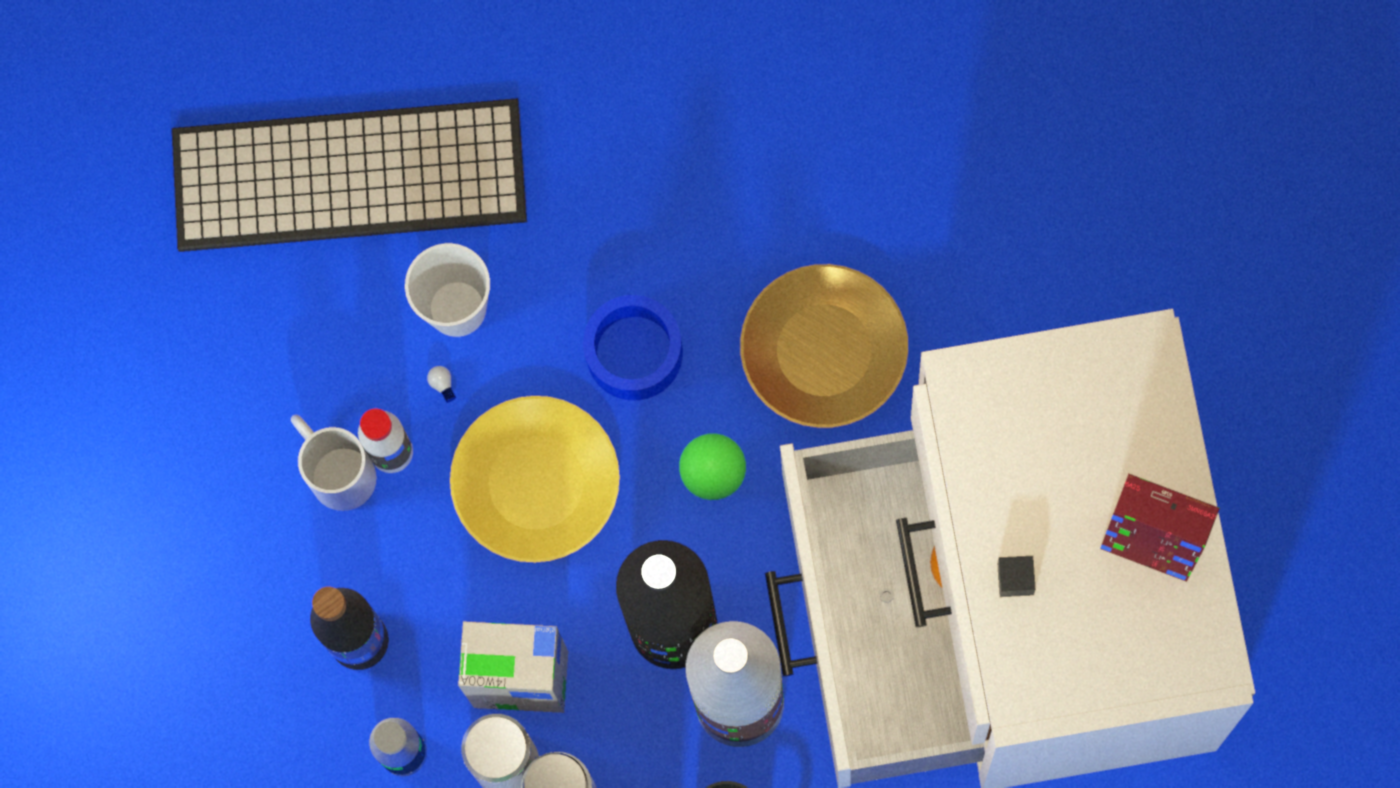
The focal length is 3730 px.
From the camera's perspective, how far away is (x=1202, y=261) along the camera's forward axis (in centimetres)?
377.8

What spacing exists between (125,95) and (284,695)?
25.63 inches

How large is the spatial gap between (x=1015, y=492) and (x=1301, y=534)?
45.4 centimetres

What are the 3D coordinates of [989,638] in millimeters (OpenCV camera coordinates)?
(261, 220, 3359)

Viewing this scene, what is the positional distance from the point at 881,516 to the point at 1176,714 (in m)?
0.478

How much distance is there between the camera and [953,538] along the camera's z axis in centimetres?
339.9

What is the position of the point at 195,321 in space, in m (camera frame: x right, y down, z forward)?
(-0.514, -0.074, 3.803)

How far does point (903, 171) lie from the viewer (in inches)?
150.00

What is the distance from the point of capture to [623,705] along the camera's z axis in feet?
12.140

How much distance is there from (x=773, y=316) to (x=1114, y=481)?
0.514 metres

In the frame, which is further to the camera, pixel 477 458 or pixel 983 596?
pixel 477 458

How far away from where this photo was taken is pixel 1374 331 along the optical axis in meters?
3.755

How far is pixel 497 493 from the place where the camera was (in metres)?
3.748

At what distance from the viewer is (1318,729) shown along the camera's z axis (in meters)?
3.670

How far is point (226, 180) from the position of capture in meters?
3.817

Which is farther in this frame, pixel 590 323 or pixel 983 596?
pixel 590 323
